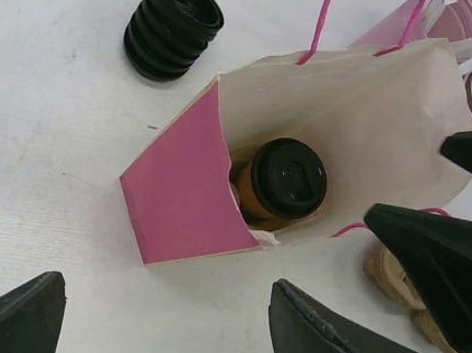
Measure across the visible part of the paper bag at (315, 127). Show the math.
True size: about 32.9 cm
Edge pixels: (121, 180), (463, 88)
Apparent size = sqrt((463 - 121)^2 + (180 - 88)^2) = 354 px
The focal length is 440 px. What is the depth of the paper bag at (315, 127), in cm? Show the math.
Depth = focal length * true size / apparent size = 440 * 32.9 / 354 = 40.9 cm
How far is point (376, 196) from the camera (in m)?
0.43
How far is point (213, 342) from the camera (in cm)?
52.5
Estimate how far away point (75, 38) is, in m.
0.52
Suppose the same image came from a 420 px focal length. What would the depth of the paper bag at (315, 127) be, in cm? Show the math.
Depth = focal length * true size / apparent size = 420 * 32.9 / 354 = 39.0 cm
